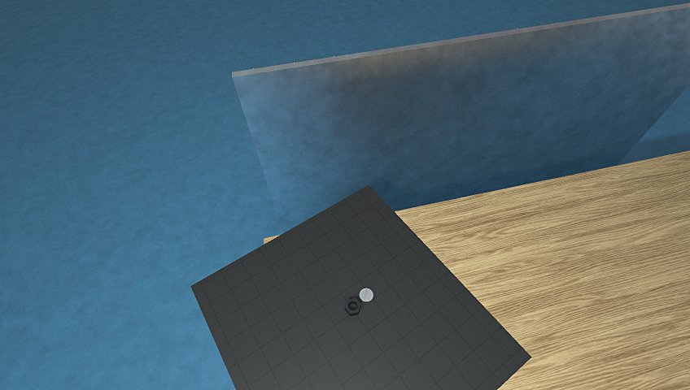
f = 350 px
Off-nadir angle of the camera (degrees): 37
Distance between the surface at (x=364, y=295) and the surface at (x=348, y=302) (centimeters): 3.6
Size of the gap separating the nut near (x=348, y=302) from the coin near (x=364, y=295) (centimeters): 0.9
